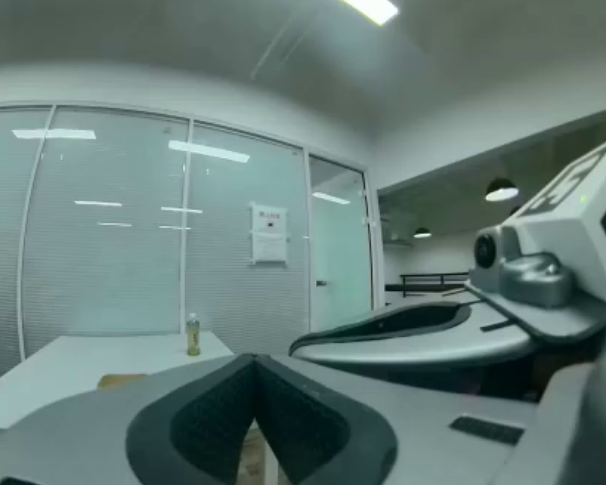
Seen from the camera, point (173, 127) lies at a depth of 141 cm.
Looking at point (373, 206) and point (220, 321), the camera sits closer to point (220, 321).
From the lens, point (182, 89) is about 148 cm away.
Point (43, 209) lies at roughly 80 cm from the camera.
Taking depth into account, point (220, 321) and point (173, 127) are 152 cm apart.
Relative to the camera, point (244, 213) sits at a depth of 167 cm.
The camera is separated from point (331, 80) by 257 cm.
The straight-line distance between point (373, 206) and point (182, 89) is 230 cm.
